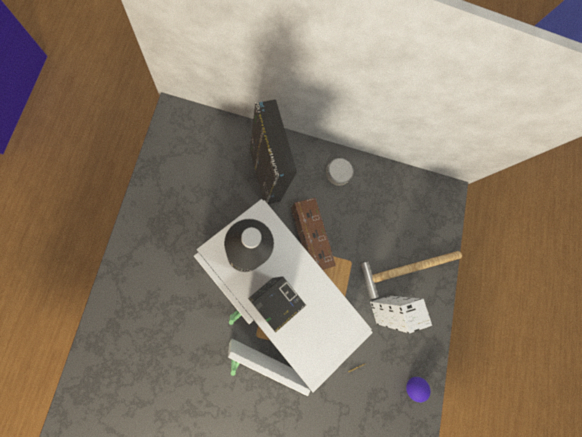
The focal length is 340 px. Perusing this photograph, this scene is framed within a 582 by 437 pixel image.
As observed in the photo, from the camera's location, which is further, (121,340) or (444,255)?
(444,255)

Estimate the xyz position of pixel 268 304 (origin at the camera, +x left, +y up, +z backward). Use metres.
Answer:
(0.041, -0.161, -0.625)

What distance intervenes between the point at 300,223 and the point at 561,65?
0.668 metres

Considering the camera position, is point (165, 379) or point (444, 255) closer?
point (165, 379)

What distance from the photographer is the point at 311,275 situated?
2.740ft

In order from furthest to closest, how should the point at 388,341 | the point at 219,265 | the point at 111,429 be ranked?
the point at 388,341, the point at 111,429, the point at 219,265

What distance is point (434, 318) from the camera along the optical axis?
1.064 metres

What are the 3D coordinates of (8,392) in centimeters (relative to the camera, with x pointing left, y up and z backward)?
(119.0, -73.3, -141.2)

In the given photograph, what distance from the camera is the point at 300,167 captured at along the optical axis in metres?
1.085

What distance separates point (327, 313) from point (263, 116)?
497 mm

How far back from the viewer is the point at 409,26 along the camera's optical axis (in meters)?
0.617

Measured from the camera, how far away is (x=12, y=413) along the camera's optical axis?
1401 mm

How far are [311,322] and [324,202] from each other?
0.406 metres

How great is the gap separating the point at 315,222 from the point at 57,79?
5.238ft

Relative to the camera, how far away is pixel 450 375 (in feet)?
5.697

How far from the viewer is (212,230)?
1002 mm

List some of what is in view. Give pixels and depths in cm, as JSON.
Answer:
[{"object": "box", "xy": [277, 302], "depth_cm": 62.8}, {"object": "ball", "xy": [418, 389], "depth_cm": 95.2}, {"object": "can", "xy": [339, 171], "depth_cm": 106.7}]

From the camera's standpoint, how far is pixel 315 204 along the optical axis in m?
0.995
